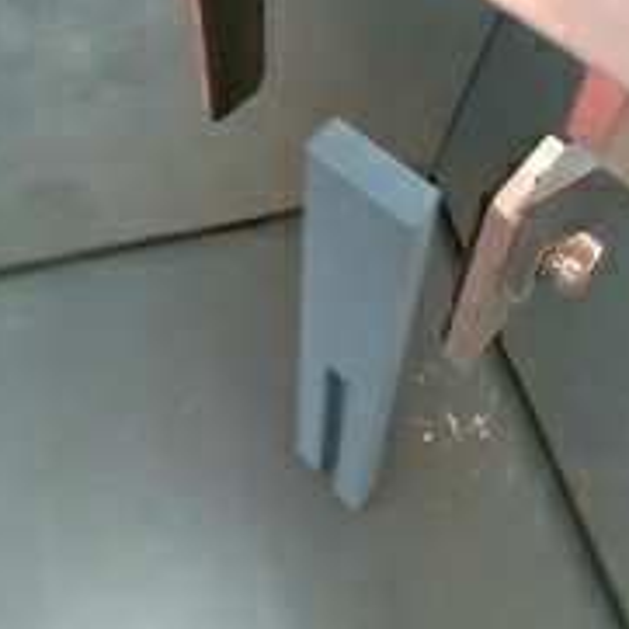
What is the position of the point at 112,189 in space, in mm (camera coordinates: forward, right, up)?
(328, -123, 57)

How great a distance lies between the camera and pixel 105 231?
1.085 ft

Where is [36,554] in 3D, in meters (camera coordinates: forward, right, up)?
(0.253, -0.131, -0.085)

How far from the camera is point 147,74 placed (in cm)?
32.2

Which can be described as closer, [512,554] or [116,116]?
[512,554]

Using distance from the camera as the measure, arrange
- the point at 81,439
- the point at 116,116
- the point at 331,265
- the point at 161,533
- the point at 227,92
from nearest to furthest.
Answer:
the point at 227,92 → the point at 331,265 → the point at 161,533 → the point at 81,439 → the point at 116,116

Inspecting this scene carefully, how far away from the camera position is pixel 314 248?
18.7 centimetres

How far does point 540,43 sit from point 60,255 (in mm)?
309

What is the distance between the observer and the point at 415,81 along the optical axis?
1.173 ft

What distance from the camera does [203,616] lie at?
243 mm

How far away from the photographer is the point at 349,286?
0.185 meters

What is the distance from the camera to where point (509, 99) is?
0.340 metres

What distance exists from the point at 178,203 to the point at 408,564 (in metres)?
0.207

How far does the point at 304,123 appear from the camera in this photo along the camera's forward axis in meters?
0.347

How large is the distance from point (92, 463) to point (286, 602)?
11.2cm

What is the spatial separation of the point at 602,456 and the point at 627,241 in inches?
3.22

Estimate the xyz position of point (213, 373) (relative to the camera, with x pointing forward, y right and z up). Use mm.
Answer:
(303, -56, -25)

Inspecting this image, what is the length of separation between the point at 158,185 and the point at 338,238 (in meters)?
0.194

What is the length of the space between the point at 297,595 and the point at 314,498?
0.036m

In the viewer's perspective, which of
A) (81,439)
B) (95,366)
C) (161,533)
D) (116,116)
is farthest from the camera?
(116,116)

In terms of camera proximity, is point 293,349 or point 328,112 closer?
point 293,349

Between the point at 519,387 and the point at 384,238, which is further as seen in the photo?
the point at 519,387

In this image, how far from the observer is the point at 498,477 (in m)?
0.281
